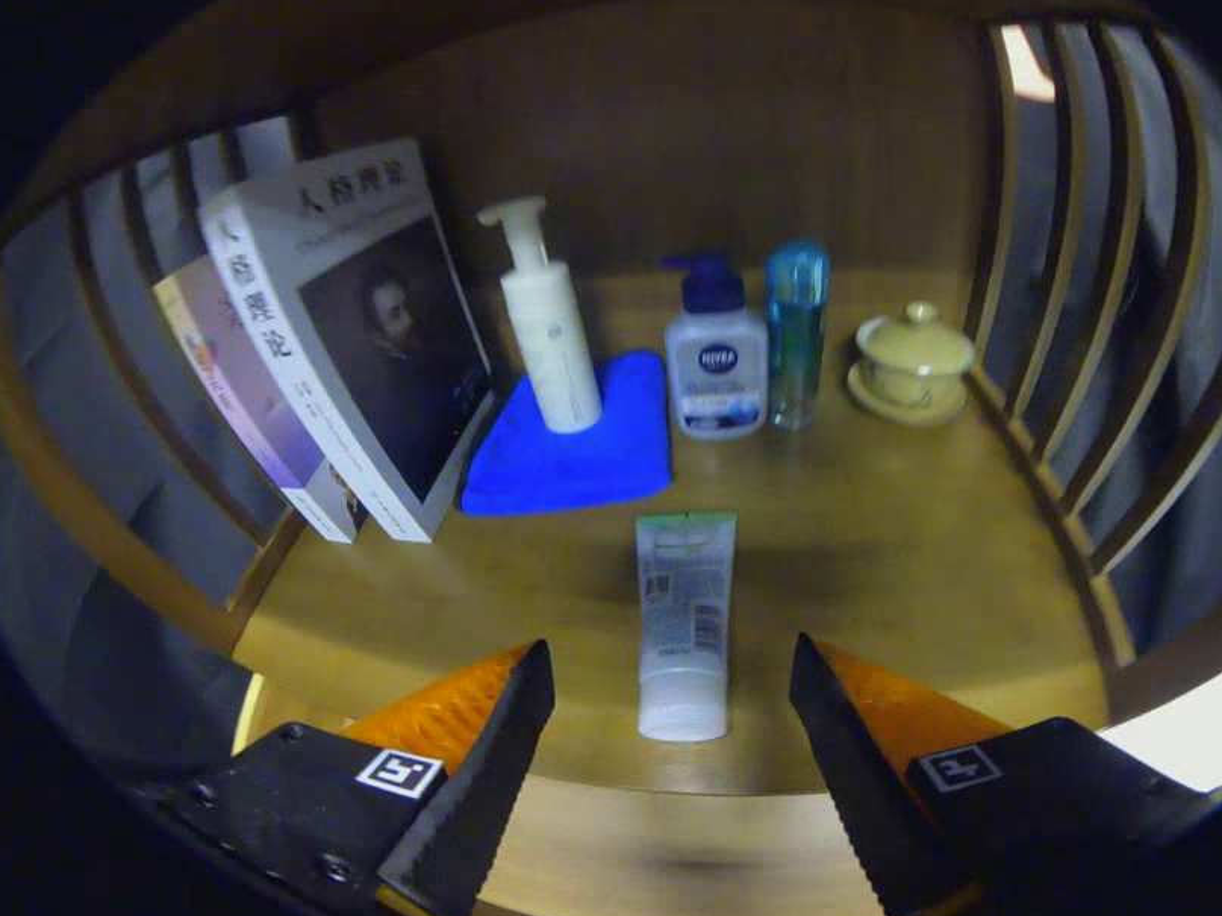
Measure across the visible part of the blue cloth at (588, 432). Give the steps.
True size ≈ 12.8 cm
Endpoints: (478, 448), (667, 421)
Apparent size = √((667 - 478)² + (448 - 421)²) = 191 px
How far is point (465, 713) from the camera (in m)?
0.095
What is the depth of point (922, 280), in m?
0.329
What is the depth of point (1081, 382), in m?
0.207
